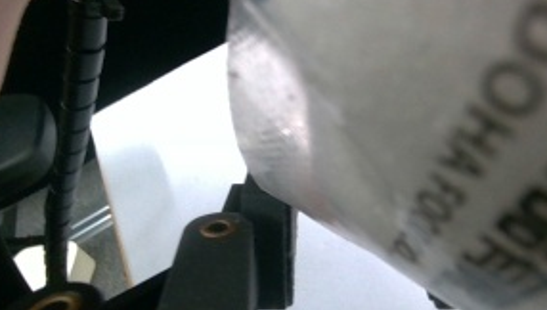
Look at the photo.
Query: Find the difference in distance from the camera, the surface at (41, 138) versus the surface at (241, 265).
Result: 187 millimetres
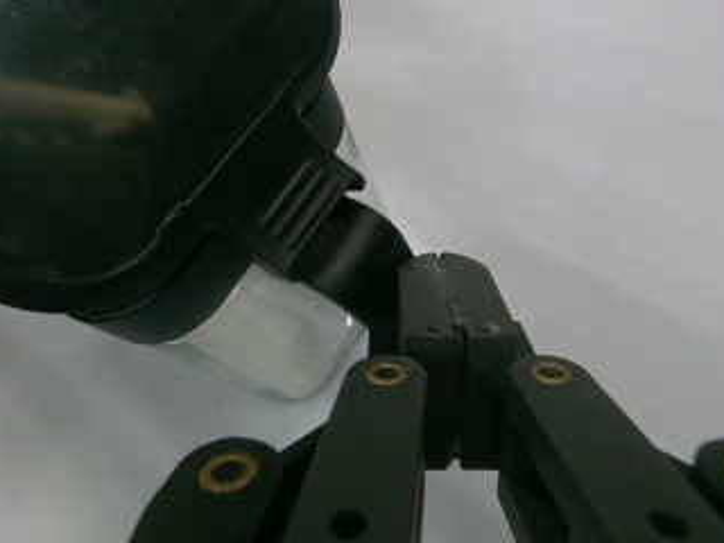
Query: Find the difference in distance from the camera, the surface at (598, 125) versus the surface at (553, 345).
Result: 28 millimetres
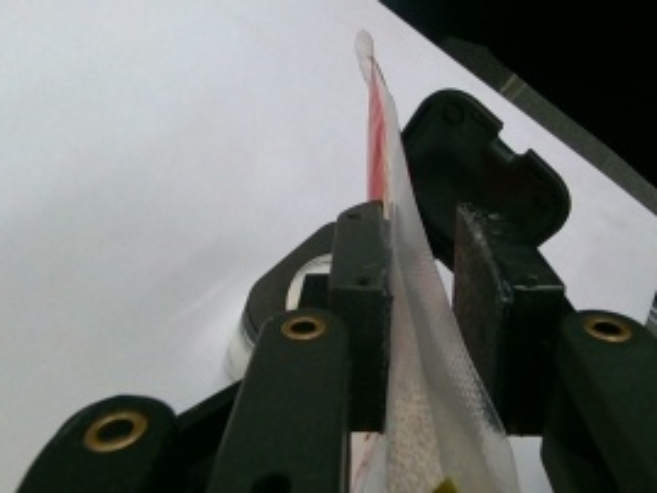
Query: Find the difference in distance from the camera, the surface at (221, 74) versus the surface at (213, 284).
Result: 71 millimetres
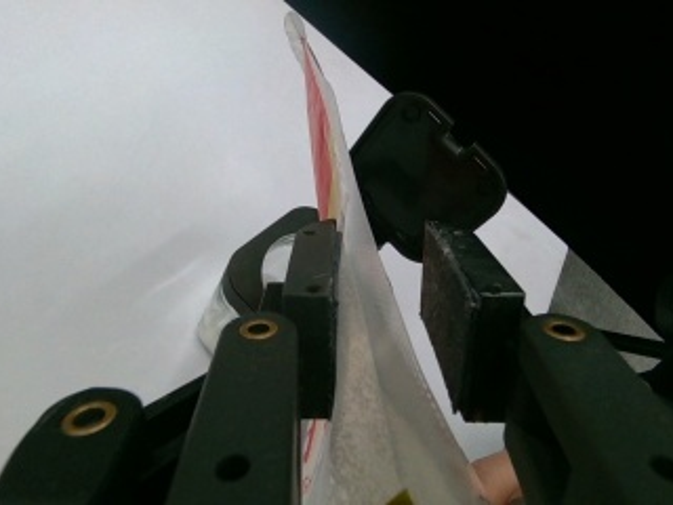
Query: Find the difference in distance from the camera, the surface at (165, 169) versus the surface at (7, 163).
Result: 45 millimetres
